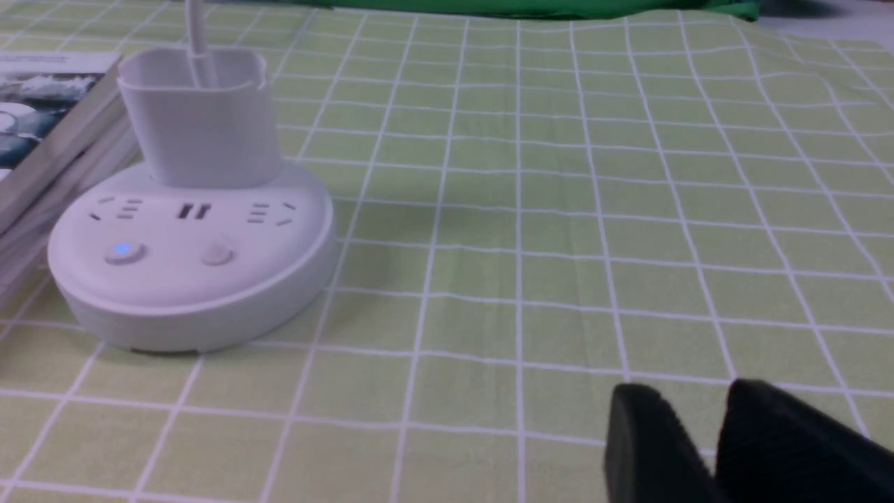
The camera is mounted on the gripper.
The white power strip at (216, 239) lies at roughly 30.3cm from the camera.
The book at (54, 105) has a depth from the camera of 37.4cm.
